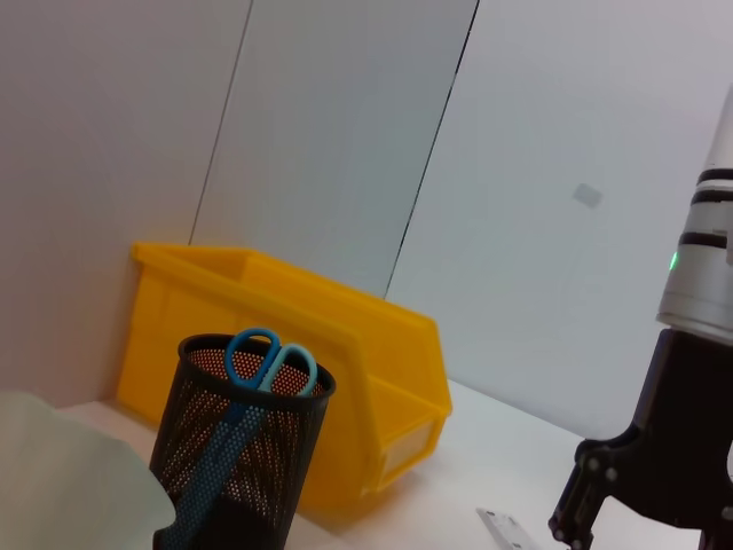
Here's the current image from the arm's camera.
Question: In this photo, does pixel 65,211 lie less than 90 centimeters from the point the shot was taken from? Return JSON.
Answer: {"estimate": true}

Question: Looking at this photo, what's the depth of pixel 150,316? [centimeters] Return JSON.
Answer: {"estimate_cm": 48.7}

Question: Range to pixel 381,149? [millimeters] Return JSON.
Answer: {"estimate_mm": 757}

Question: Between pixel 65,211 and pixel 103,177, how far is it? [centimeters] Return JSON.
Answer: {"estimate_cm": 3.3}

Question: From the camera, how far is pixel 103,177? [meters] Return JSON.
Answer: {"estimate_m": 0.445}

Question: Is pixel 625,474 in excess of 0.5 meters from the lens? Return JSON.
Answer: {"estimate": false}

